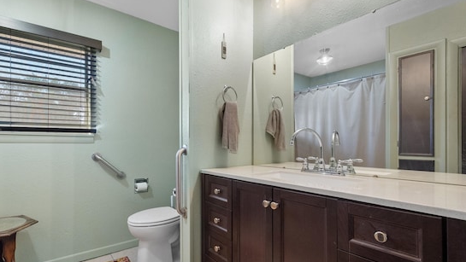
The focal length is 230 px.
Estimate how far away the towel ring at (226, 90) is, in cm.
177.7
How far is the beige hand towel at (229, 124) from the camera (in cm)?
169.6
